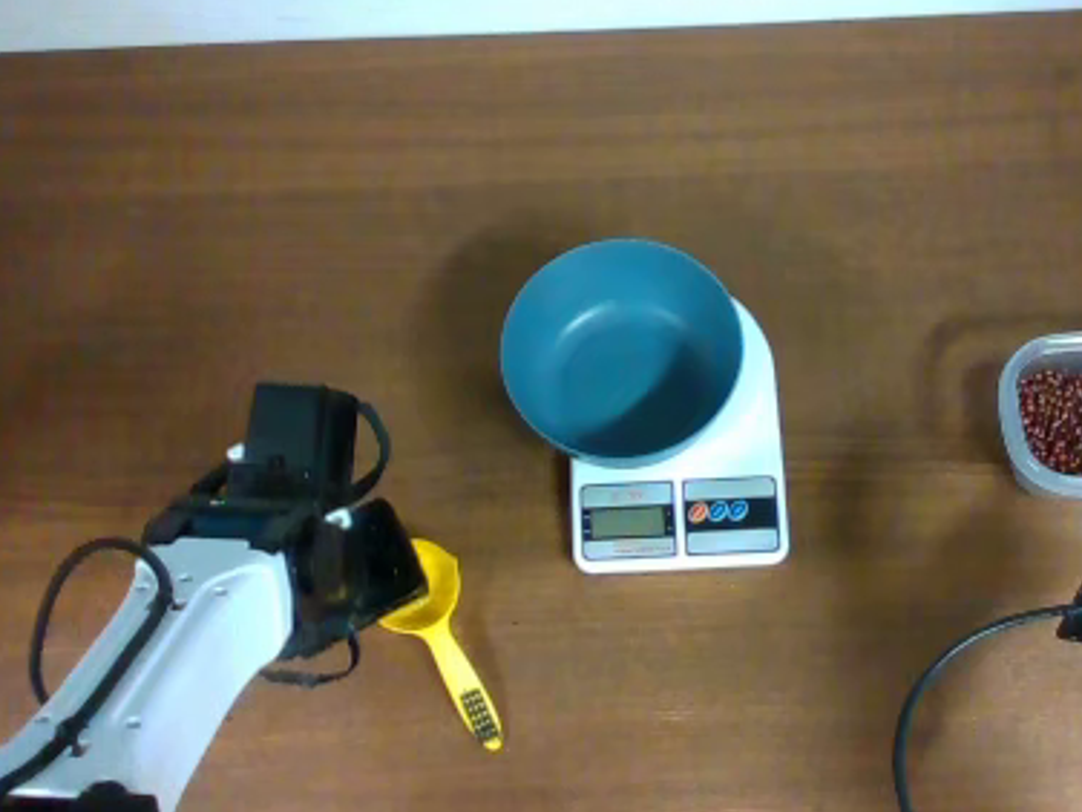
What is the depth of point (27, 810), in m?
0.452
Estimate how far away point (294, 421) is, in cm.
70.0
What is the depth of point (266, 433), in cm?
69.9
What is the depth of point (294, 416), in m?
0.700
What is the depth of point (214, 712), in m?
0.550
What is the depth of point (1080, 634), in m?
0.737
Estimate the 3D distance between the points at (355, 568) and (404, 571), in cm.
5.3
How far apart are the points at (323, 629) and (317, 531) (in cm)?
17.7
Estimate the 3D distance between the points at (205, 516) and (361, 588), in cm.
16.0
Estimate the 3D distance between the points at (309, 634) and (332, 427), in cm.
15.2
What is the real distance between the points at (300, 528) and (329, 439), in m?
0.097
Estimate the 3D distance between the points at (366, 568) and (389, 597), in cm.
2.9
